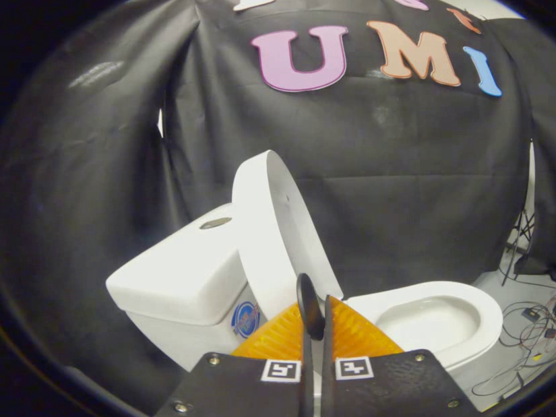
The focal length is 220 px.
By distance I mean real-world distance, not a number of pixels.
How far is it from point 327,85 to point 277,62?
20.1 centimetres

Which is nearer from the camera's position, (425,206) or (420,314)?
(420,314)

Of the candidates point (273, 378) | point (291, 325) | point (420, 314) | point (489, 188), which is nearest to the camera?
point (273, 378)

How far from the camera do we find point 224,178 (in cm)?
71.2

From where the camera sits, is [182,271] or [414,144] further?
[414,144]

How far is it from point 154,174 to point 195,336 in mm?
603

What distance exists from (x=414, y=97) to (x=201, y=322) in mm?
843

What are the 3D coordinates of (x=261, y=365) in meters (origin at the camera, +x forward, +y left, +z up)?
(0.065, 0.010, -0.069)

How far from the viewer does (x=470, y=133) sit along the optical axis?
1.764 feet

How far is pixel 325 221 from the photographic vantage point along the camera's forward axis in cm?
71.5

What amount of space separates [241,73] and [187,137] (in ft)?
1.01

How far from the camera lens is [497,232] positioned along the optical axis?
603 mm

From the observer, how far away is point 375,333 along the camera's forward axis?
86mm

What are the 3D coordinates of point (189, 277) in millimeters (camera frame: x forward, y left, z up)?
(153, 70, -59)

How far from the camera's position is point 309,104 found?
62.5 centimetres

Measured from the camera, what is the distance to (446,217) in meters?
0.63

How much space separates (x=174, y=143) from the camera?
0.64 meters

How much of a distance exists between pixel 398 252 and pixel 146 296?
777 millimetres

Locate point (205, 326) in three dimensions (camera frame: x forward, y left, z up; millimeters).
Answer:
(143, 61, -102)

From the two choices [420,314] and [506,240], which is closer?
[420,314]

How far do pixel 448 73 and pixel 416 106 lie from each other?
10.11 inches

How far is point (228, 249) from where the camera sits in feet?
0.64

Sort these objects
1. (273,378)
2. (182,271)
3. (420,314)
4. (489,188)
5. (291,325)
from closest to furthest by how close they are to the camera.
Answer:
1. (273,378)
2. (291,325)
3. (182,271)
4. (420,314)
5. (489,188)
